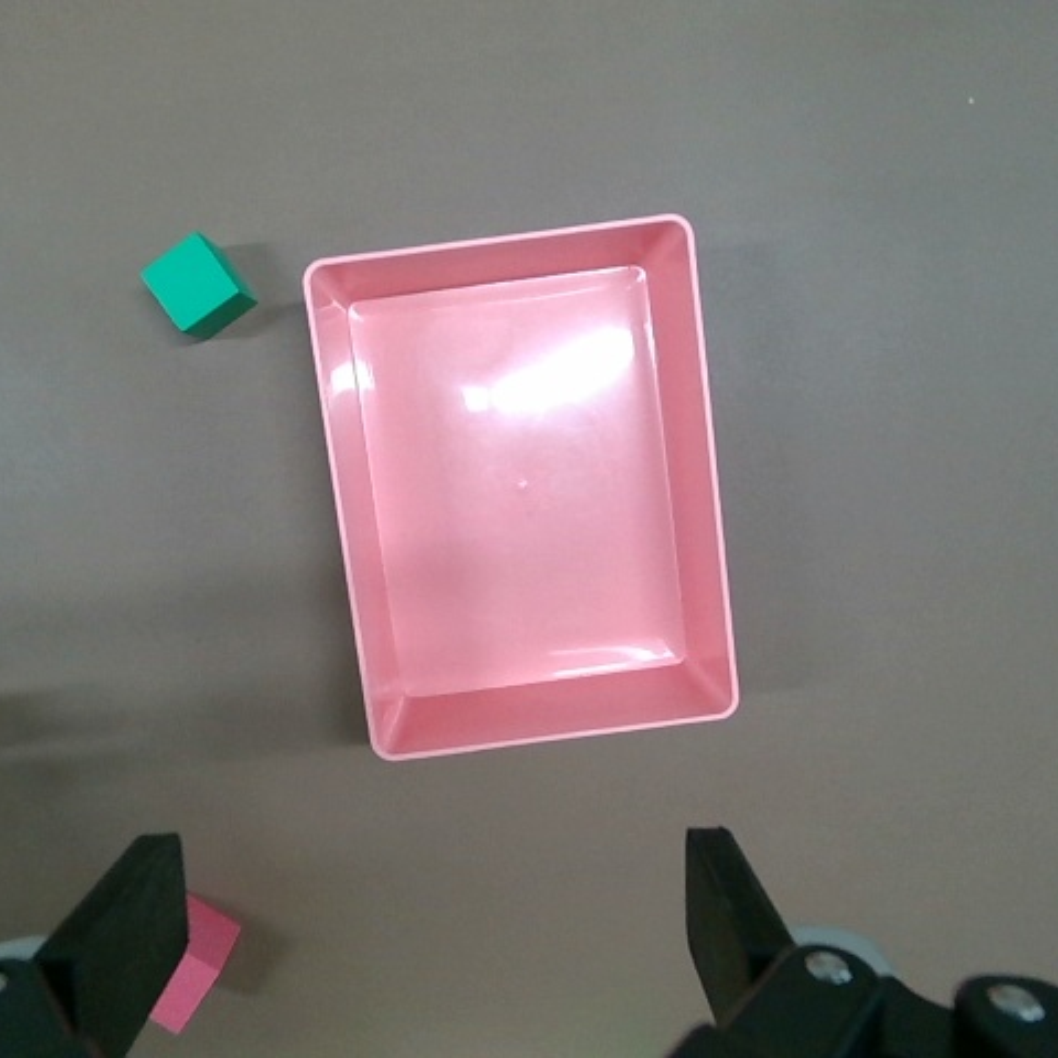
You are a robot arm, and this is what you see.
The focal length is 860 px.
**Question:** The green cube less wide than 0.1 m? True or false?
**Answer:** True

